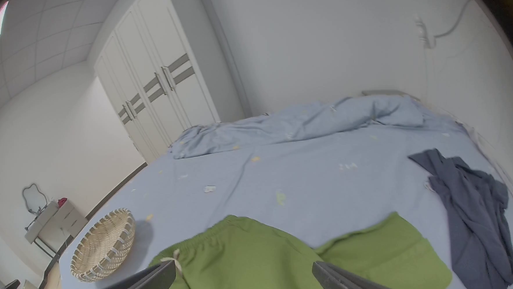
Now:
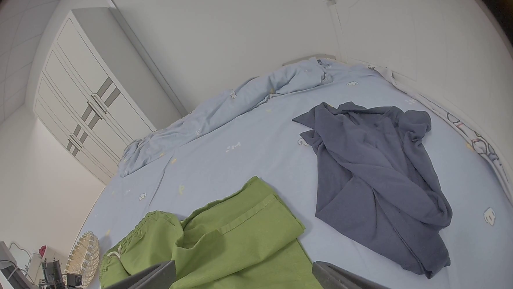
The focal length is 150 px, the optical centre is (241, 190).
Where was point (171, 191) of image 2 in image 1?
[262, 196]
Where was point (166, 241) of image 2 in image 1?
[292, 276]
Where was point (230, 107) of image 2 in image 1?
[330, 120]
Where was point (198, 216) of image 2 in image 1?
[337, 248]
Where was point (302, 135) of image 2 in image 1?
[429, 178]
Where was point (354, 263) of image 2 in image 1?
out of view
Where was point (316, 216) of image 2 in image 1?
[453, 269]
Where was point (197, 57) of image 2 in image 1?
[278, 61]
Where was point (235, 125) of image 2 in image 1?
[339, 142]
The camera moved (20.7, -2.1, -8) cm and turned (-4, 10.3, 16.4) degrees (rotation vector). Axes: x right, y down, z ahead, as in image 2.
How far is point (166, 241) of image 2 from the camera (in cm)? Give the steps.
Same point in image 1: (292, 276)
Lens distortion: too large to triangulate
Depth ≈ 26.6 cm
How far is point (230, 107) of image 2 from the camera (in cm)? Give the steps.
Same point in image 1: (330, 120)
Lens distortion: too large to triangulate
Depth ≈ 60.2 cm
